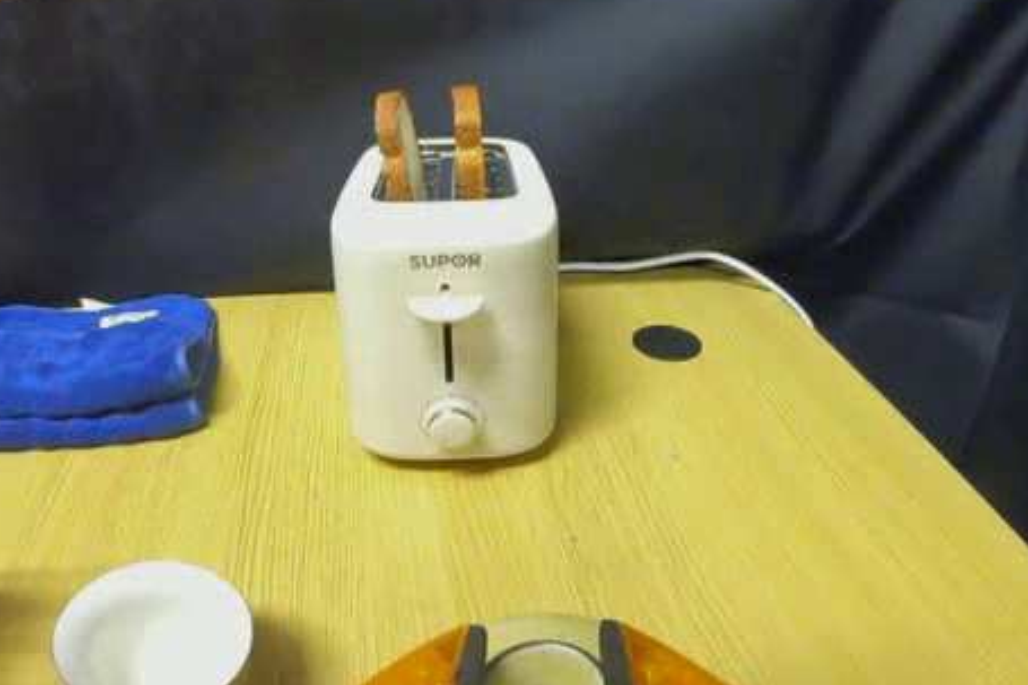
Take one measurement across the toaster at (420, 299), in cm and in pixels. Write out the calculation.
True span ≈ 11.9 cm
Opposite edges: (337, 302), (556, 295)
Span in the image = √((556 − 337)² + (302 − 295)²) = 219 px
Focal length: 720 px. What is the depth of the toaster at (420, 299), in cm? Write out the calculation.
Distance from the camera = focal length × true span / span in the image = 720 × 11.9 / 219 = 39.1 cm
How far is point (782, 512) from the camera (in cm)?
39.0
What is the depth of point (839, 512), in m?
0.388
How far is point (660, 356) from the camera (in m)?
0.558
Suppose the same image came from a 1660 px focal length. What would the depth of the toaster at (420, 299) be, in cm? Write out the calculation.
Distance from the camera = focal length × true span / span in the image = 1660 × 11.9 / 219 = 90.2 cm
